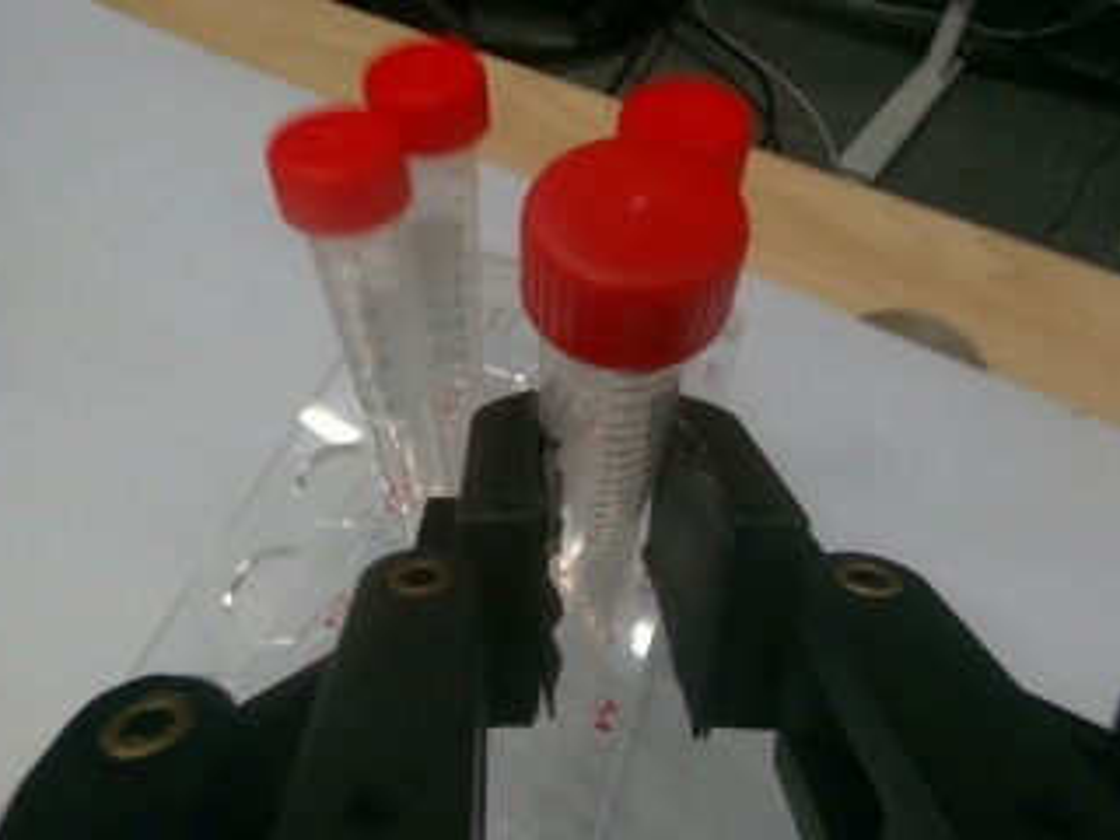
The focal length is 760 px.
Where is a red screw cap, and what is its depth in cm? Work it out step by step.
Position in the image: (425, 78)
Edge pixels: (365, 98), (488, 98)
Span in the image = 488 - 365 = 123 px
Physical span ≈ 2.0 cm
Distance from the camera = focal length · physical span / span in the image = 760 · 2.0 / 123 = 12.4 cm
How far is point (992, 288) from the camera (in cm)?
29.2
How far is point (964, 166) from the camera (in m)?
1.288
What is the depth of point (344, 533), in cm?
21.7
